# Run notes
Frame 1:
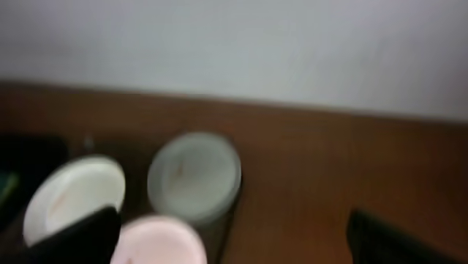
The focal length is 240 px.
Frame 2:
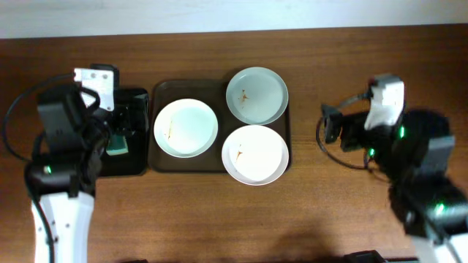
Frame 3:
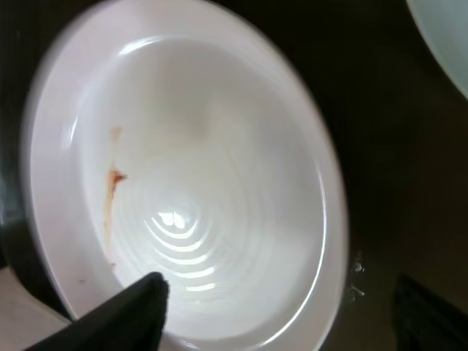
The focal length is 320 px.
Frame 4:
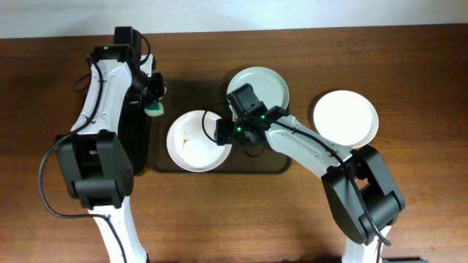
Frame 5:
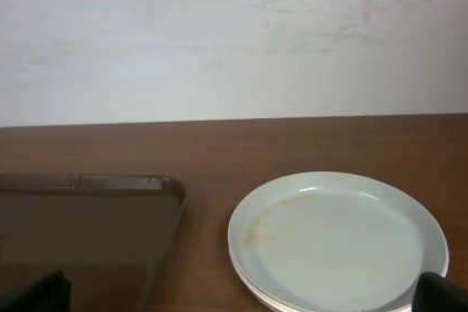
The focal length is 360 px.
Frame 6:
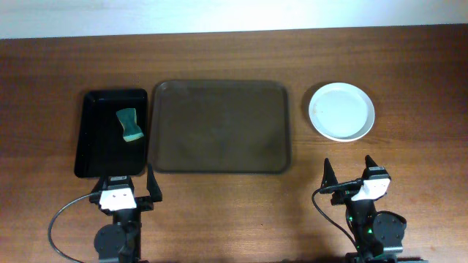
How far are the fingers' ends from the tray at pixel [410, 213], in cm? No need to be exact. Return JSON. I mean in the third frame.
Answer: {"answer_cm": 6}
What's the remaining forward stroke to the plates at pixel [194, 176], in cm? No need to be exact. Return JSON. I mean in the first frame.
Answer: {"answer_cm": 34}
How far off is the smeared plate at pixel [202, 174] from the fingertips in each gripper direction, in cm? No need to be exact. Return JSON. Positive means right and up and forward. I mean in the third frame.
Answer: {"right_cm": -4, "up_cm": 0, "forward_cm": 7}
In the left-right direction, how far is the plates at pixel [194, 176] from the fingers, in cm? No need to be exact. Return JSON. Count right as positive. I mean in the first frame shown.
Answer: {"right_cm": -8}
